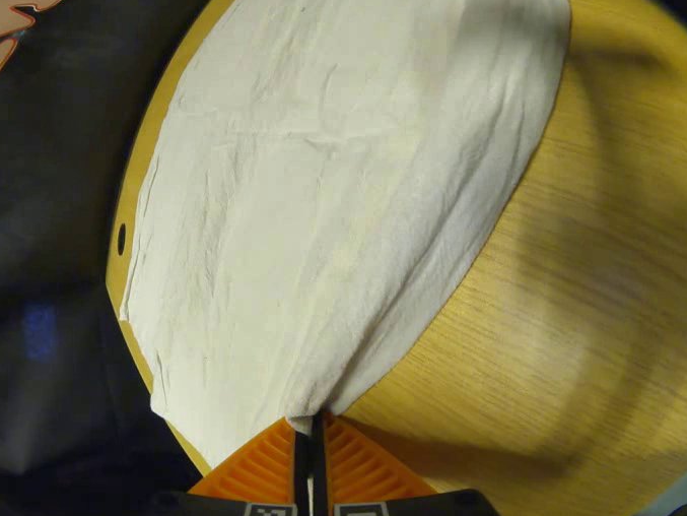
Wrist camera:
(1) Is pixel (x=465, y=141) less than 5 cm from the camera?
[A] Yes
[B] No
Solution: B
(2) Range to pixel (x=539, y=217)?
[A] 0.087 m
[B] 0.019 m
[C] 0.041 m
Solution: A
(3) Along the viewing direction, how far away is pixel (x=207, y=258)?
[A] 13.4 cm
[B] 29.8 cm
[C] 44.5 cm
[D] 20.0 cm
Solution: D
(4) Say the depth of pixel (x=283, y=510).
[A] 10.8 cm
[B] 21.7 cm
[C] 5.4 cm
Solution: C
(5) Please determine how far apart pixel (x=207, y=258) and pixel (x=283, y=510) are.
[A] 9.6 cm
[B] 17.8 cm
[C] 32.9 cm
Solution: B
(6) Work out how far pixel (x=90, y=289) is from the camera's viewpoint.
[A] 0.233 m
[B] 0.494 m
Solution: B
